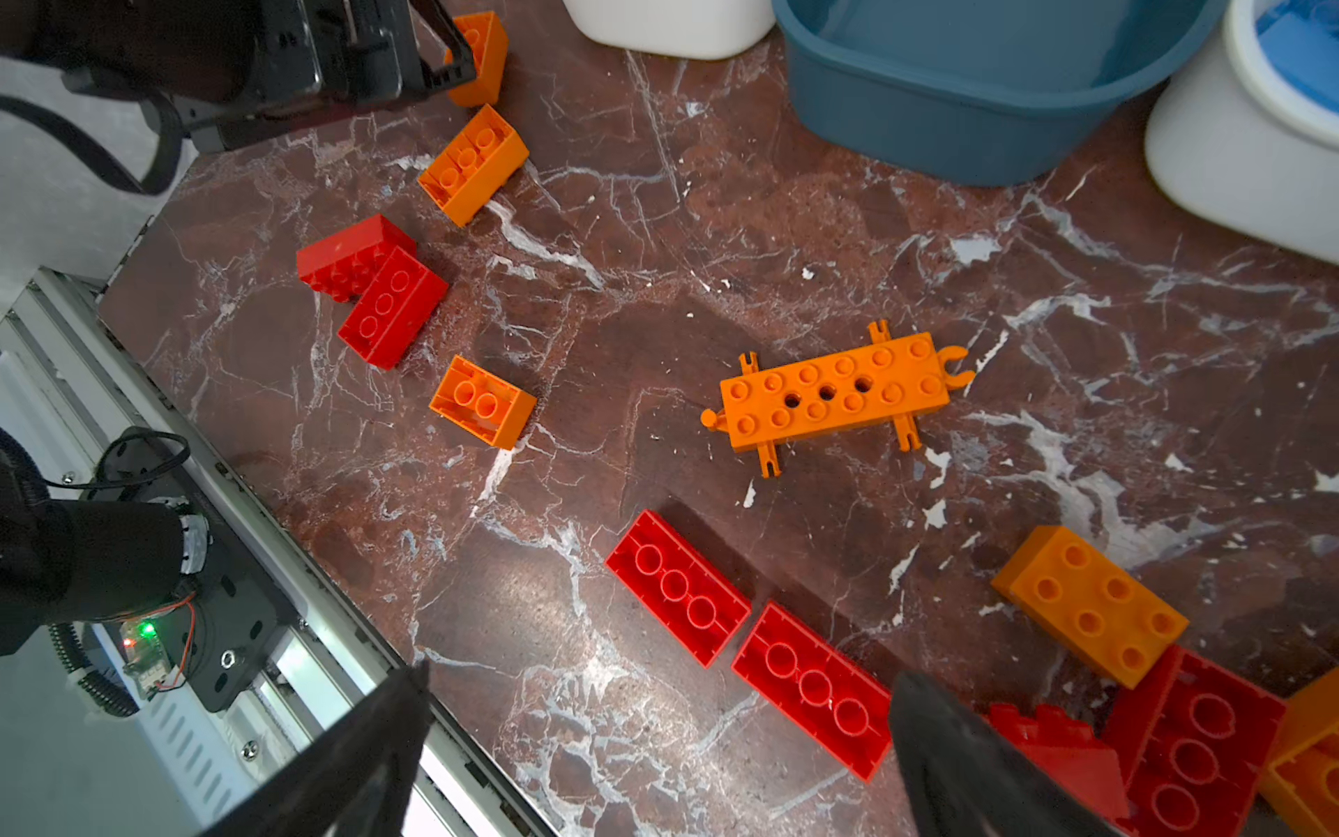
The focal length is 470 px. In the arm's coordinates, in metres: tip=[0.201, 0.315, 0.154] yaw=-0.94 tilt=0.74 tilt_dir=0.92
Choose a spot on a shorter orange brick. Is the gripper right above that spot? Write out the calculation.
Shorter orange brick: pixel (485, 152)
Spot straight below the gripper: (717, 609)
Error right in the image ≈ -0.133 m
Error up in the image ≈ 0.249 m
Image right, in the arm's axes = (cos(yaw), sin(yaw)) = (cos(-0.94), sin(-0.94)) = (0.590, -0.808)
Image up, in the arm's axes = (-sin(yaw), cos(yaw)) = (0.808, 0.590)
Move = error right · image right + error up · image up = -0.133 · (0.590, -0.808) + 0.249 · (0.808, 0.590) = (0.123, 0.254) m
Target = tip + move = (0.201, 0.315) + (0.123, 0.254) = (0.324, 0.569) m
Length of the move = √(0.123² + 0.254²) = 0.282 m
Lined up (within 0.02 m)? 0.282 ≥ 0.02, so no
